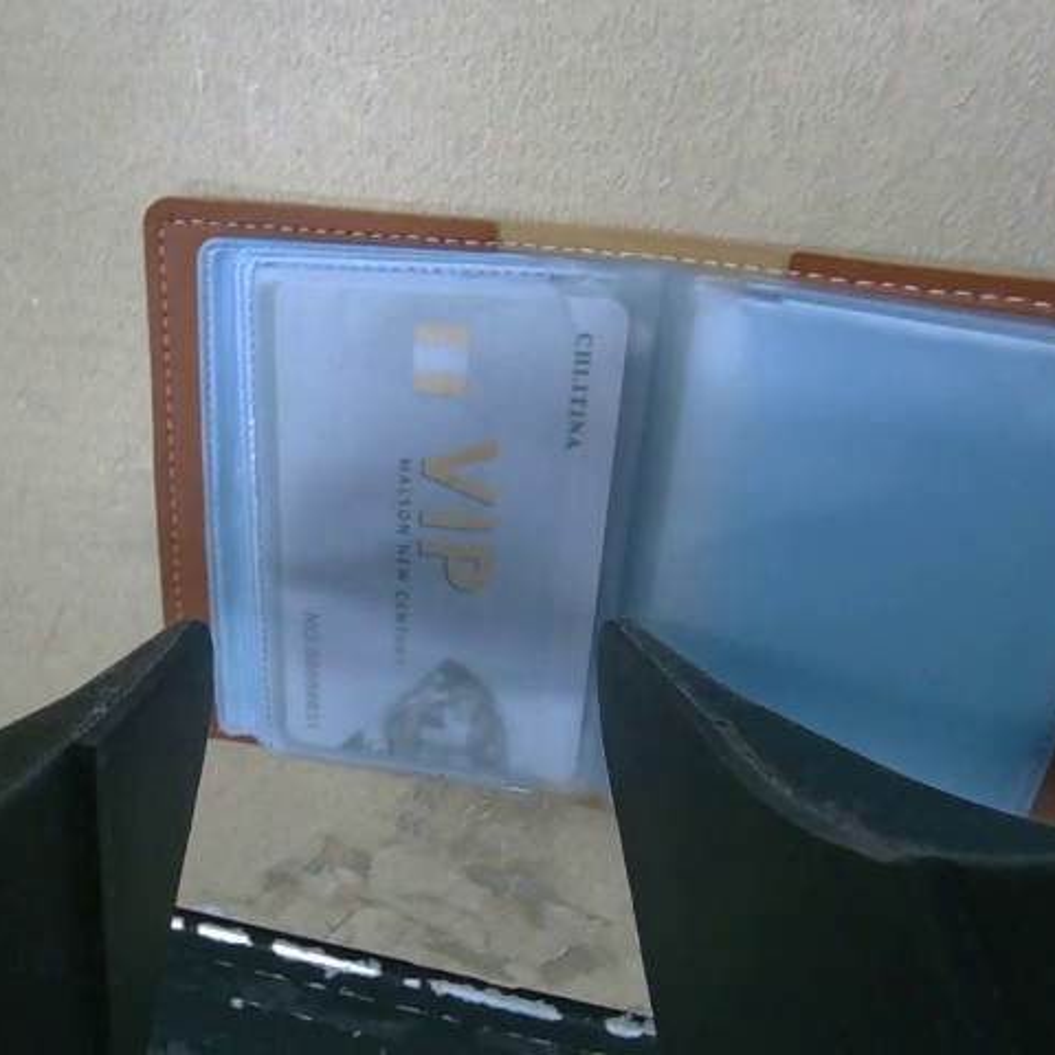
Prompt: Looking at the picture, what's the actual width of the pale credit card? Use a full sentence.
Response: The real width of the pale credit card is roughly 58 mm.

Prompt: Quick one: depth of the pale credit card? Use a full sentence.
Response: Seen from the camera, the pale credit card lies at a depth of 154 mm.

